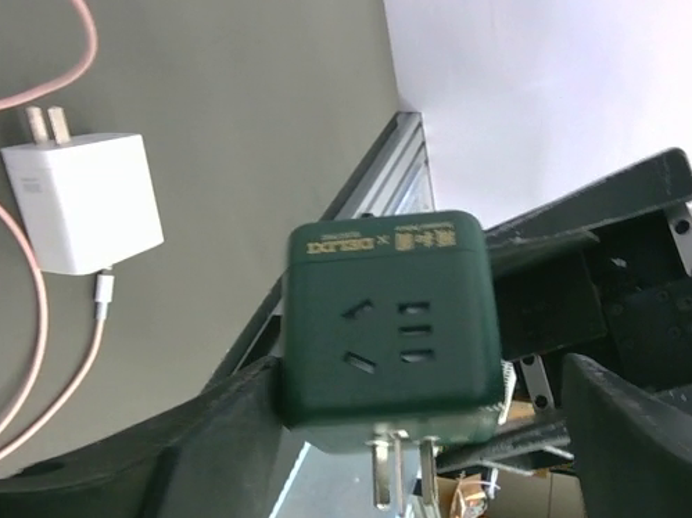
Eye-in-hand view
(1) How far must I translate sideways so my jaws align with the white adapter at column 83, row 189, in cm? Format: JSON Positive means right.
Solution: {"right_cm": -15.0}
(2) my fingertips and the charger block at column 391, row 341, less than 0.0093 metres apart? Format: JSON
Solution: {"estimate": false}
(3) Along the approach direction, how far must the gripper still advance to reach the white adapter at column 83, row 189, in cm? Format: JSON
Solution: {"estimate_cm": 10.7}
